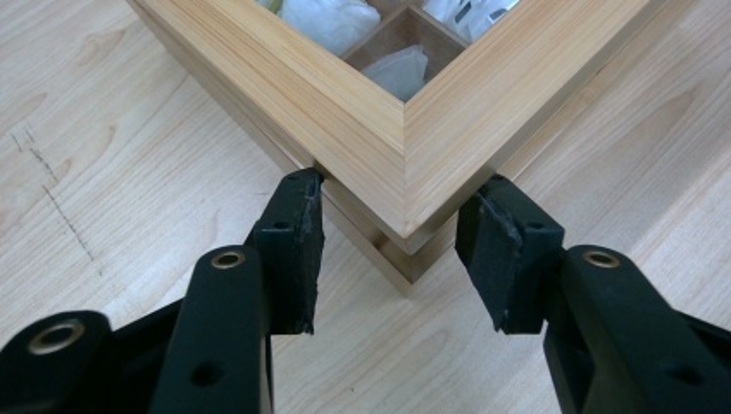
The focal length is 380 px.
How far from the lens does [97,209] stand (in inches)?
8.64

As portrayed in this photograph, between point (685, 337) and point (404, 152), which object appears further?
point (404, 152)

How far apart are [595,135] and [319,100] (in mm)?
174

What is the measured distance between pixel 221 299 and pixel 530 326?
0.222ft

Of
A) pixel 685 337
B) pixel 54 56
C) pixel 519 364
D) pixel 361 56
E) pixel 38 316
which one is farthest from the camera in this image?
pixel 54 56

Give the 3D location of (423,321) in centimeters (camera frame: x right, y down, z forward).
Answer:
(2.8, 5.6, 18.5)

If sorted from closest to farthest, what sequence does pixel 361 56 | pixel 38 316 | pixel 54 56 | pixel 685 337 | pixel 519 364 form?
pixel 685 337 → pixel 361 56 → pixel 519 364 → pixel 38 316 → pixel 54 56

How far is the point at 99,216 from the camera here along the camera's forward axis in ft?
0.715

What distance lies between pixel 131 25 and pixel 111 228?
0.149m

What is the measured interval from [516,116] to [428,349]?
5.03 inches

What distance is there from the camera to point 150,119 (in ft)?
0.773

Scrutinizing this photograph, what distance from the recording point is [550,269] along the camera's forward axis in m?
0.080

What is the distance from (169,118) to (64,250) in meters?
0.098

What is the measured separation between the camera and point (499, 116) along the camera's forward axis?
3.64 inches

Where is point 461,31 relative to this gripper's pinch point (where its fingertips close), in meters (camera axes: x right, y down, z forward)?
(0.028, -0.072, 0.036)

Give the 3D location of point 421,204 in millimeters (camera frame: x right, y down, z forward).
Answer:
(13, -1, 89)

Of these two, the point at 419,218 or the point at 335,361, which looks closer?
the point at 419,218

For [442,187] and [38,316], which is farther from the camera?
[38,316]

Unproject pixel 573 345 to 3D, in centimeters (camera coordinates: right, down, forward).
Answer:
(4.1, 2.7, 7.4)

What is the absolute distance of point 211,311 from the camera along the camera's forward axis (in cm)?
6.1

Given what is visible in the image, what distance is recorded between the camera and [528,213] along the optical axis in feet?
0.271

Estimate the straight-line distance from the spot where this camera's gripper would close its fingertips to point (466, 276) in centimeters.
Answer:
9.4

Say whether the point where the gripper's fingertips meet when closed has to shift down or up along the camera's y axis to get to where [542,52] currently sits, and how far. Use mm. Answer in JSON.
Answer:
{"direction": "up", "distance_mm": 42}

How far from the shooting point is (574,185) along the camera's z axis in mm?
199

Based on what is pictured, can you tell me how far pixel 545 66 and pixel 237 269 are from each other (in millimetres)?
88

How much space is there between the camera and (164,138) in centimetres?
23.0

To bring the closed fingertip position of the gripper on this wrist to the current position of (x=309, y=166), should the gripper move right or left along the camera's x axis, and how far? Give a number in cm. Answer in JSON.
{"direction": "left", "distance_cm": 2.7}
